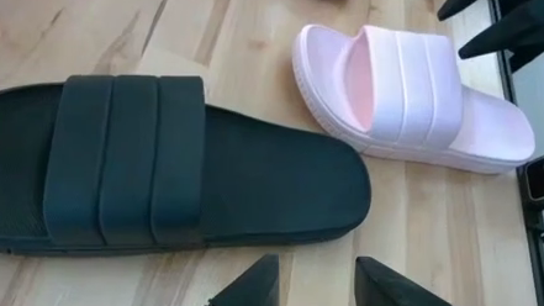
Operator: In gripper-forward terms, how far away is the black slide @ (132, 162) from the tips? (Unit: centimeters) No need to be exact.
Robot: 8 centimetres.
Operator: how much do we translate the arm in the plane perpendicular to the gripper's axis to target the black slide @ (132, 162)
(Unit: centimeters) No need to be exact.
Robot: 8 centimetres to the left, 1 centimetre up.
